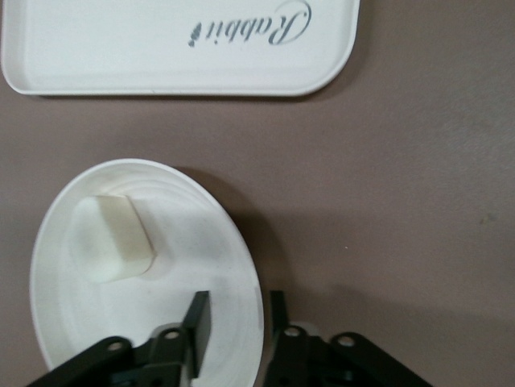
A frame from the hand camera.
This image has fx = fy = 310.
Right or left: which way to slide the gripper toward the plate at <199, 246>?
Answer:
Going by the photo, left.
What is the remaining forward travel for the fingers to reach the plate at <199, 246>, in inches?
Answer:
Something like 1.6 inches.
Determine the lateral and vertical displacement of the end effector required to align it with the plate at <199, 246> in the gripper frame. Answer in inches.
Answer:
It's 1.1 inches left and 0.9 inches up in the gripper's frame.
